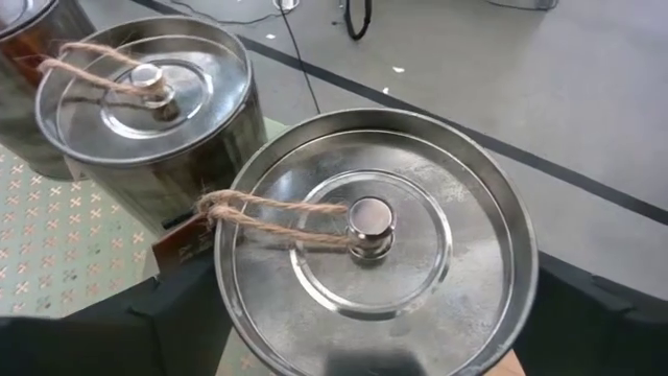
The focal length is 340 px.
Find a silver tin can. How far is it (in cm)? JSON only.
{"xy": [157, 158], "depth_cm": 10.6}
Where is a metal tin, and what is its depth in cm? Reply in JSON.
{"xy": [409, 306], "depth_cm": 8.7}
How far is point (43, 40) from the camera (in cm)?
14.6
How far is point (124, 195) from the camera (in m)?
0.122
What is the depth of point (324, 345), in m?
0.084
